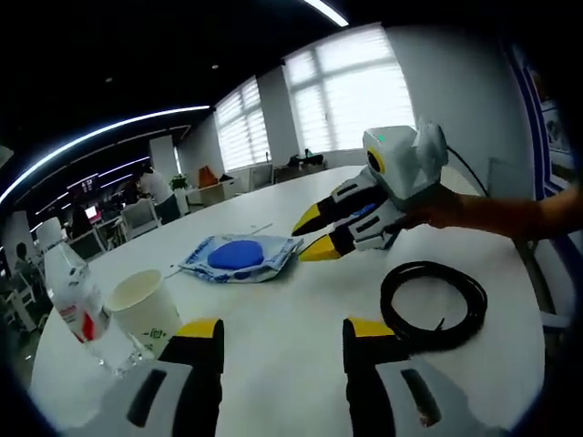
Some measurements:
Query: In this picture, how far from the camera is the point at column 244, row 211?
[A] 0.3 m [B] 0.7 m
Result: B
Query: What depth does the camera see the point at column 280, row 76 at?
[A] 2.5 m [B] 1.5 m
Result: A
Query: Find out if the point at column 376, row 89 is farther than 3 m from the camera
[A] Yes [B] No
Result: B
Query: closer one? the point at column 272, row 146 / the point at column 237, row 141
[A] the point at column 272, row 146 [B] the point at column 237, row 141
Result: A
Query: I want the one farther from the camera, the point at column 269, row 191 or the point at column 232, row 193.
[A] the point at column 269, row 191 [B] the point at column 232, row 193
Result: B
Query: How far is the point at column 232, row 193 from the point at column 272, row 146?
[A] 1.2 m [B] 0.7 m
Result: A
